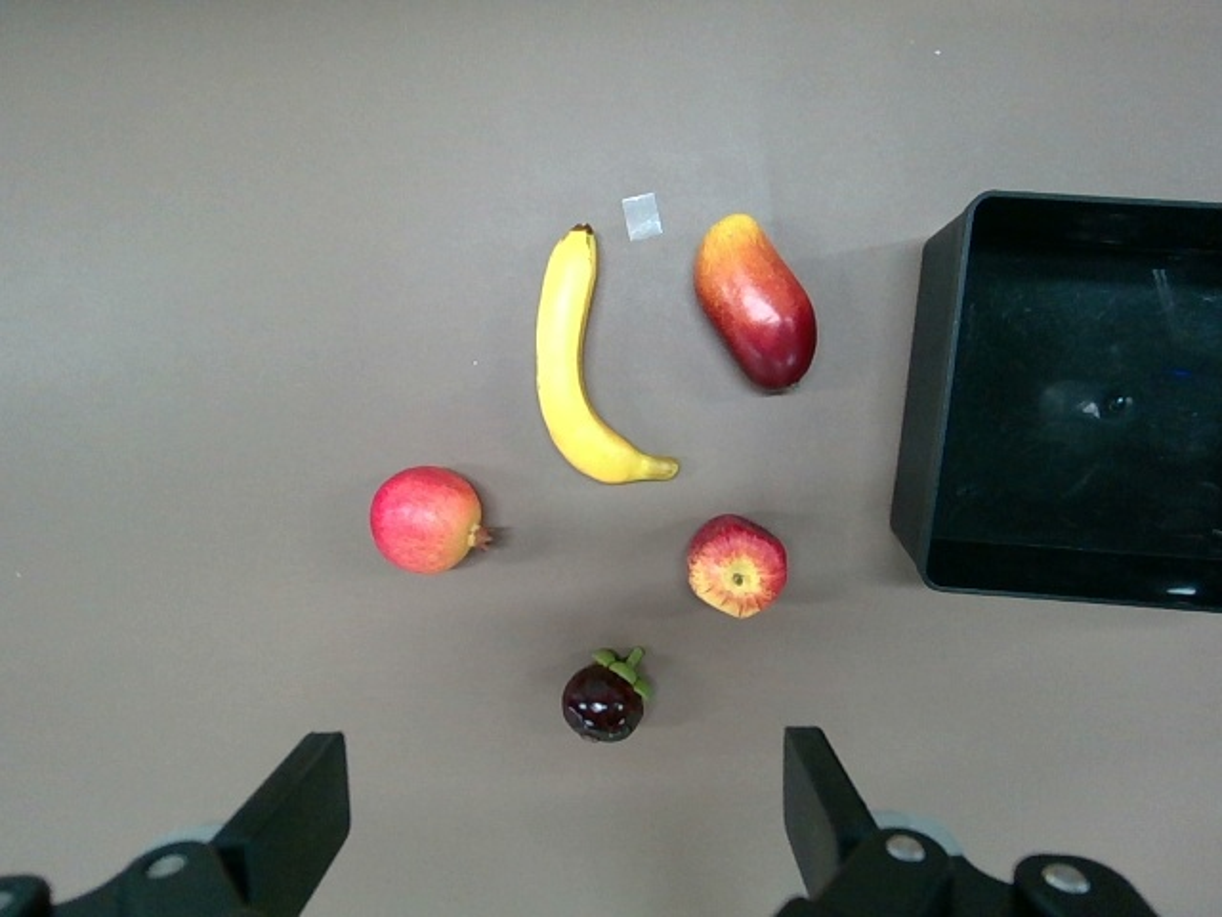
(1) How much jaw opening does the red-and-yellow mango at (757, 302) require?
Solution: 6.3cm
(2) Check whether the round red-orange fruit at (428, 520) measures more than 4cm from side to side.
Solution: Yes
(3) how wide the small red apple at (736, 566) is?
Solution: 7.1cm
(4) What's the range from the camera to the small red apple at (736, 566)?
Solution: 50.9cm
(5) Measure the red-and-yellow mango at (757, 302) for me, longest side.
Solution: 11.8cm
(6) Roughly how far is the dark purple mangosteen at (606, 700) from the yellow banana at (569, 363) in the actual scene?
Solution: 24.4cm
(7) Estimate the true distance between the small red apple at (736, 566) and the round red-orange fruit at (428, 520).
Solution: 21.4cm
